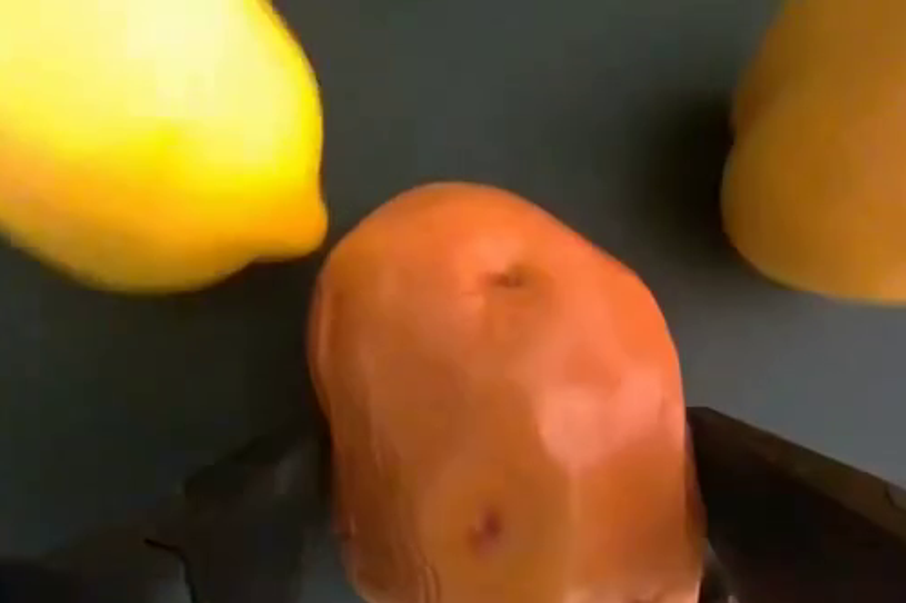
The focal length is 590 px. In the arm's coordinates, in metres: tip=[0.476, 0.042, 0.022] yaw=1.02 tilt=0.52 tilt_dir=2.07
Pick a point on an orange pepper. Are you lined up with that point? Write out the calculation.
Orange pepper: at (886, 173)
Spot straight below the gripper: (508, 429)
Offset right in the image ~ 0.053 m
Offset up in the image ~ 0.043 m
Image right, in the arm's axes = (cos(yaw), sin(yaw)) = (cos(1.02), sin(1.02)) = (0.523, 0.852)
Image up, in the arm's axes = (-sin(yaw), cos(yaw)) = (-0.852, 0.523)
Move = offset right * image right + offset up * image up = 0.053 * (0.523, 0.852) + 0.043 * (-0.852, 0.523) = (-0.009, 0.068) m
New position = tip + move = (0.476, 0.042) + (-0.009, 0.068) = (0.467, 0.110) m
Length of the move = sqrt((-0.009)**2 + 0.068**2) = 0.069 m
Lined up (within 0.02 m)? 0.069 >= 0.02, so no
